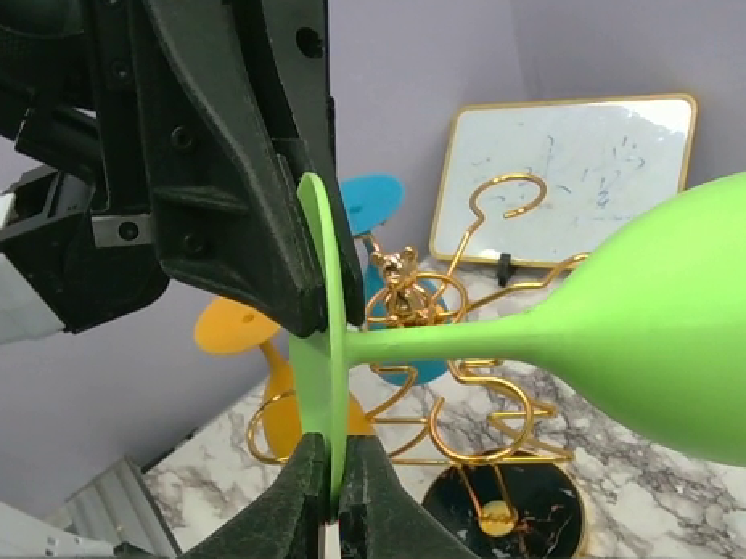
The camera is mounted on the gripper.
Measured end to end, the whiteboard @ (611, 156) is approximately 298 mm.
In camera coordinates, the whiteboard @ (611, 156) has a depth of 742 mm.
